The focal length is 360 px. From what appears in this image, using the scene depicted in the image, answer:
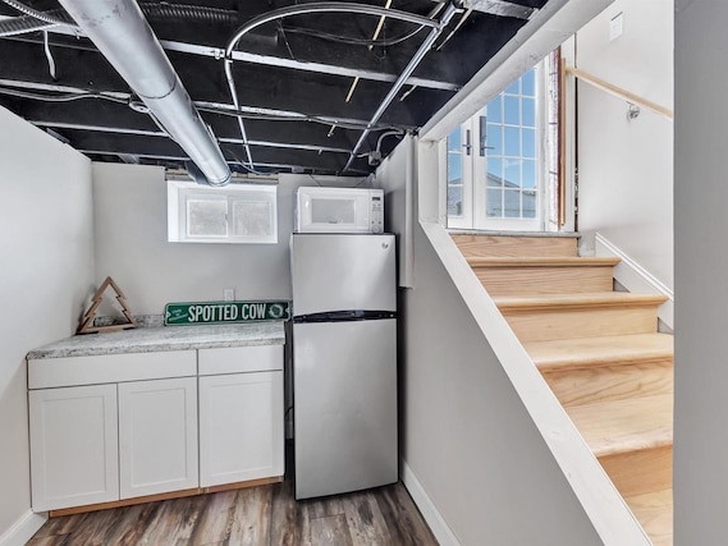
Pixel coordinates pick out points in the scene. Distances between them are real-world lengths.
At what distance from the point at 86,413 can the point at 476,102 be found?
96.0 inches

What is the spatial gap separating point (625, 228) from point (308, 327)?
6.26ft

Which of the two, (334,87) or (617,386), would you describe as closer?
(617,386)

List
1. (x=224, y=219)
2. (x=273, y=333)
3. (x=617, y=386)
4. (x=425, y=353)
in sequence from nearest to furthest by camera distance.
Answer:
(x=617, y=386) < (x=425, y=353) < (x=273, y=333) < (x=224, y=219)

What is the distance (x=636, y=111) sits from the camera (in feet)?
6.59

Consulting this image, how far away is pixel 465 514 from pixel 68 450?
2015 millimetres

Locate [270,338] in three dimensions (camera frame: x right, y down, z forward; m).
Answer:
(-0.56, 0.39, 2.15)

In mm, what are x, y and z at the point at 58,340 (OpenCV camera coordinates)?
(-1786, 397, 2085)

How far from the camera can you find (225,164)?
7.60 feet

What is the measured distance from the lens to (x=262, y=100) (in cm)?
183

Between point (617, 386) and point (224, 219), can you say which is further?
point (224, 219)

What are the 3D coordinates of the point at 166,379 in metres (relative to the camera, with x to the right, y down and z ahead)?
(-1.11, 0.60, 2.00)

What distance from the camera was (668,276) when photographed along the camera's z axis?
1846 millimetres

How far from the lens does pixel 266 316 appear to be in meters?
2.78

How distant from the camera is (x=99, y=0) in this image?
0.88m

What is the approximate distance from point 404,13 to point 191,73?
1.15 meters

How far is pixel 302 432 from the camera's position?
202 centimetres

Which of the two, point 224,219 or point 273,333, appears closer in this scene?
point 273,333

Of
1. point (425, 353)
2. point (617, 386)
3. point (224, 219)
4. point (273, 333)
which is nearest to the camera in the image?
point (617, 386)

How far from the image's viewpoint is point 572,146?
8.09 feet

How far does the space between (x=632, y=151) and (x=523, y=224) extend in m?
1.17

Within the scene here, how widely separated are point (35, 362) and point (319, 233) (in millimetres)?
1608

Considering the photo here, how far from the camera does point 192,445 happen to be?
2.03 metres
